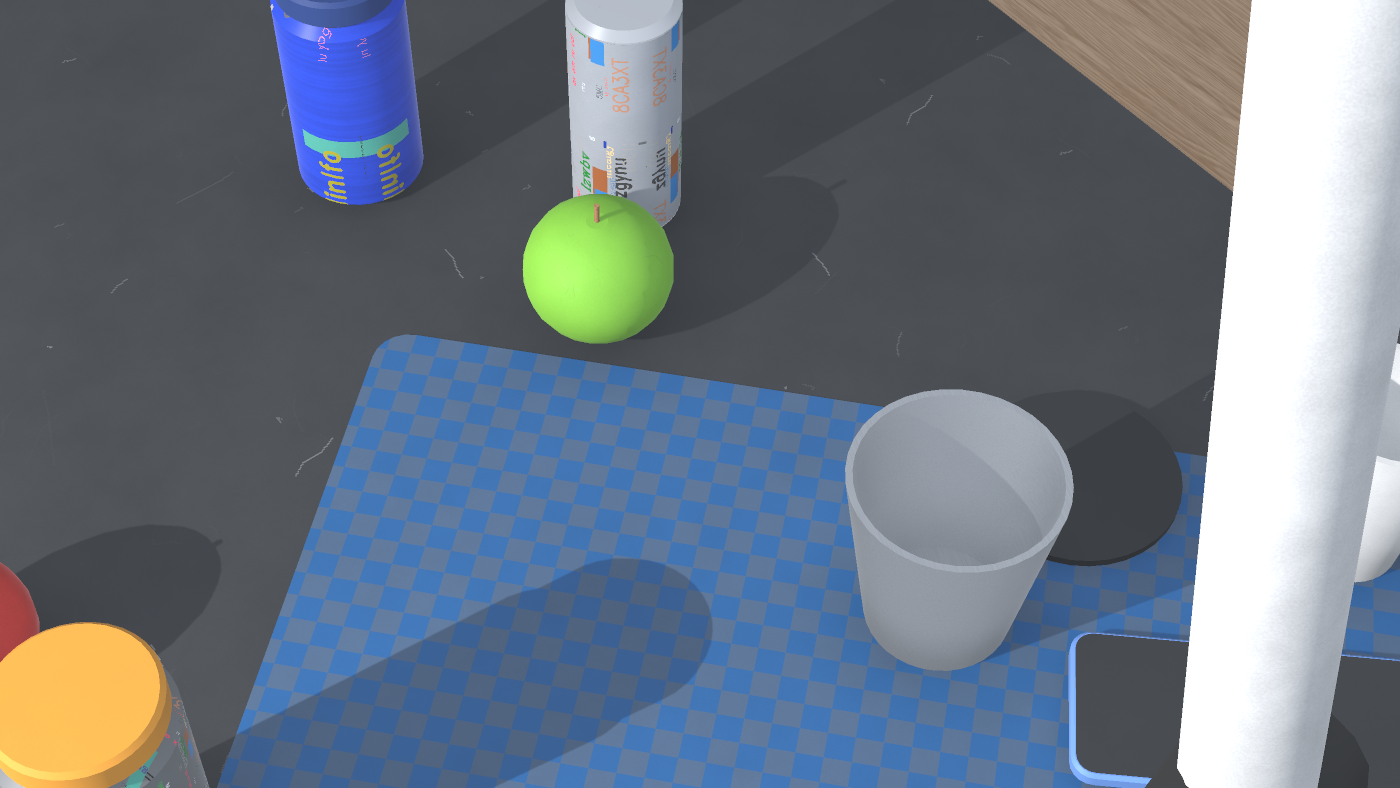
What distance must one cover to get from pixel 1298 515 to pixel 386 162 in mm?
601

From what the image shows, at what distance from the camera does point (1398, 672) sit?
37.45 inches

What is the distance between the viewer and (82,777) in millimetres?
777

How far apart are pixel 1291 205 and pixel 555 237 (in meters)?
0.538

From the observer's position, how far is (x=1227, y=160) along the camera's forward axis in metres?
2.366

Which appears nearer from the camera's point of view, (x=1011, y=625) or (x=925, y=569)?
(x=925, y=569)

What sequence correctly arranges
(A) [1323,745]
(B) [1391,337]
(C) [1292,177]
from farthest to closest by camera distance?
1. (A) [1323,745]
2. (B) [1391,337]
3. (C) [1292,177]

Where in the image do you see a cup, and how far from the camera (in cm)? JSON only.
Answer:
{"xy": [955, 512], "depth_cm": 97.7}

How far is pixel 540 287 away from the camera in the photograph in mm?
1032

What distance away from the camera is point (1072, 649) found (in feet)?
3.140

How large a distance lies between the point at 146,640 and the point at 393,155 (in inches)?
10.72

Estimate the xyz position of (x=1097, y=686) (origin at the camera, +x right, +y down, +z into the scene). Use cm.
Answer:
(16.5, 12.2, 94.5)

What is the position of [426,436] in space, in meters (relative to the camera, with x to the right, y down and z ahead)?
(-0.124, 0.019, 1.032)

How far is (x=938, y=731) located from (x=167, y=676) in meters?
0.316

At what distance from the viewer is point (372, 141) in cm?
108.4

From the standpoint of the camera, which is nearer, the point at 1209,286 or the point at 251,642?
the point at 251,642

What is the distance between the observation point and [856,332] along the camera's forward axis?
107.5 centimetres

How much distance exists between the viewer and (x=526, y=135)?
3.787 ft
